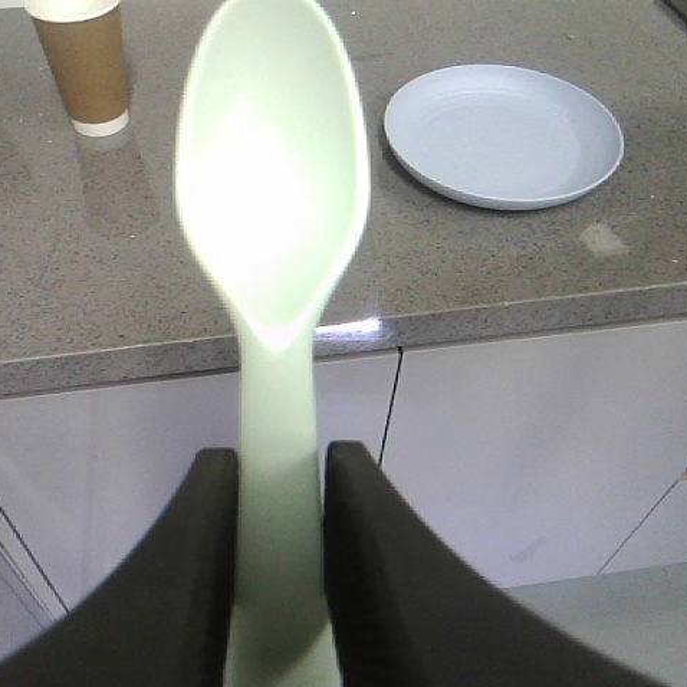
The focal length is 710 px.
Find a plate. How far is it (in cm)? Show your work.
Pixel: (505, 137)
Edge pixels: (387, 137), (621, 137)
Size in pixels = 621 - 387 = 234 px
True size: about 22.0 cm
Depth = focal length * true size / size in pixels = 710 * 22.0 / 234 = 66.8 cm
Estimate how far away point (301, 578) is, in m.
0.109
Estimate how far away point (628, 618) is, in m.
1.209
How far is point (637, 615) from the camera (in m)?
1.213
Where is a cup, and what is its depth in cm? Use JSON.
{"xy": [81, 35], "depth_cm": 64.3}
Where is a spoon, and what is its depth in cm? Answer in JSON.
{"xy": [272, 166], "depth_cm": 15.2}
